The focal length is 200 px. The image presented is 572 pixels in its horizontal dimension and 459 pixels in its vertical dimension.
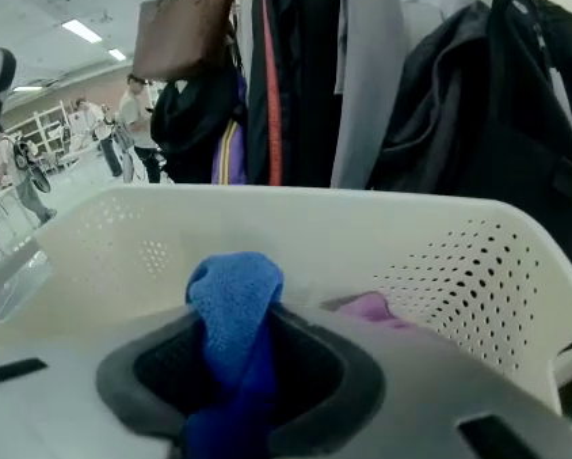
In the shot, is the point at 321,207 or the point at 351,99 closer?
the point at 321,207

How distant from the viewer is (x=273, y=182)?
49.0 centimetres

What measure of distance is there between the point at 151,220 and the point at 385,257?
198 mm

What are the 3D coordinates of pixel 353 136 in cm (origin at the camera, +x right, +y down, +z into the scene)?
(10.2, -13.2, 28.1)

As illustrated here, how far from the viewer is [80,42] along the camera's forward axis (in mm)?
1428

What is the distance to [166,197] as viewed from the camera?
14.6 centimetres

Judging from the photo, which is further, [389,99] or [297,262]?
[389,99]

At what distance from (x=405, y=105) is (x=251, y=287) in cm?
35.1

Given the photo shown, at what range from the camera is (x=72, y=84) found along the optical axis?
2.148 m

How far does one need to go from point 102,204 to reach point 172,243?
83 mm

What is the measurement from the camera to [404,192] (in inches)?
13.05

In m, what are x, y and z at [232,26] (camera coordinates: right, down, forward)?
(-0.114, -0.536, 0.377)

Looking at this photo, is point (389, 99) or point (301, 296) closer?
point (301, 296)

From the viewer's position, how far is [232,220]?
147 mm

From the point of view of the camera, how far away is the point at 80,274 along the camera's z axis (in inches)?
5.28

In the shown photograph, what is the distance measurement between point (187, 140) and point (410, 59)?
1.829 feet

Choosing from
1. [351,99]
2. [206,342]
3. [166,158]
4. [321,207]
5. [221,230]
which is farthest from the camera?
[166,158]

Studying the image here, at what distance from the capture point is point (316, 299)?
0.179 metres

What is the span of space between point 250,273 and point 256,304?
0.64 inches

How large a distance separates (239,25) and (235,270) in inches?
24.19

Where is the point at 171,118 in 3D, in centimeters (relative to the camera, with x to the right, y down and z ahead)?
(-31.0, -30.7, 45.7)

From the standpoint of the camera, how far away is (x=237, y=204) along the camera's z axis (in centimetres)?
13.9

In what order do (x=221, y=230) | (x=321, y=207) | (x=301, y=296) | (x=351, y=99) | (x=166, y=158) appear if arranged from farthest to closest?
(x=166, y=158) → (x=351, y=99) → (x=301, y=296) → (x=221, y=230) → (x=321, y=207)
